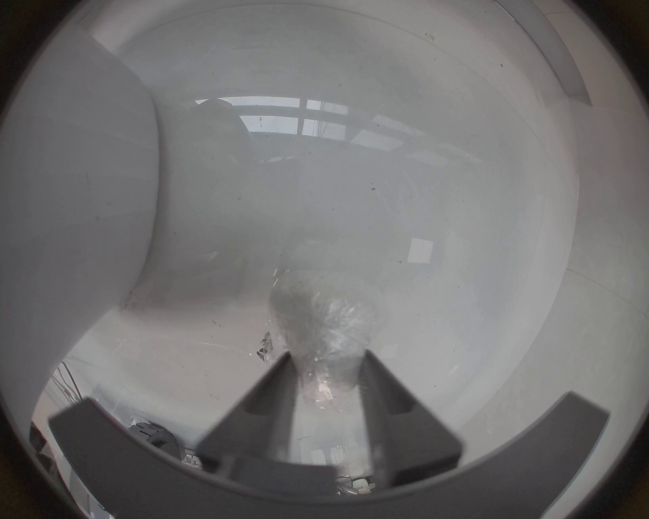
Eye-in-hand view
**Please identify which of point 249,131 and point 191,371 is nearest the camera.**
Of point 191,371 and point 249,131, the one nearer the lens is point 249,131.

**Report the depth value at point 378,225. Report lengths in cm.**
Point 378,225 has a depth from the camera of 11.2 cm.

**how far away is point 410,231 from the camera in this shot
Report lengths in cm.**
Point 410,231 sits 11.7 cm from the camera.

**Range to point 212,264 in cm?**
The range from the camera to point 212,264 is 9.8 cm.

